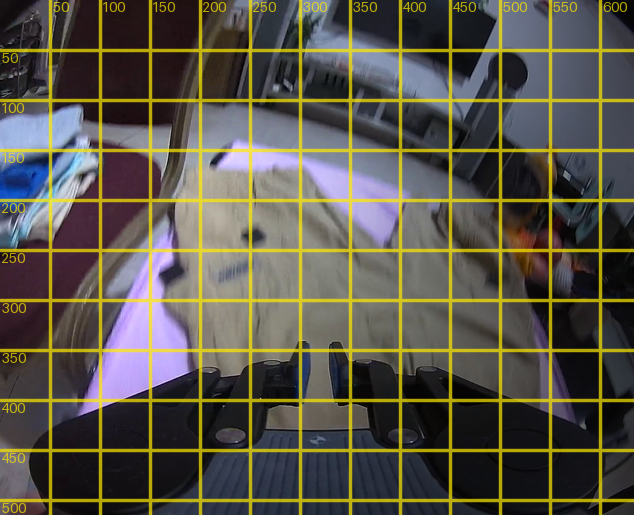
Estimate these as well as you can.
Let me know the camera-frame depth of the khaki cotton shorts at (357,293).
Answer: 0.355 m
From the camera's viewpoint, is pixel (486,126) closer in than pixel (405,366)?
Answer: no
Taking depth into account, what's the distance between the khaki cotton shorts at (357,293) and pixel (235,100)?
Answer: 2.321 m
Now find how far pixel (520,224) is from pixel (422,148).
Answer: 2.026 m
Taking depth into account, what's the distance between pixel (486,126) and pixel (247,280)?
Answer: 2.517 m
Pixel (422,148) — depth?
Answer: 2.229 m
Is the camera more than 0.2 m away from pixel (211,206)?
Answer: yes
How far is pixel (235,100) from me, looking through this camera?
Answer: 2.009 m
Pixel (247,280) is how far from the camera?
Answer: 0.318 m
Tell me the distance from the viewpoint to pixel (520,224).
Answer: 0.520 m
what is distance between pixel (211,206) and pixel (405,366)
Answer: 0.324 m
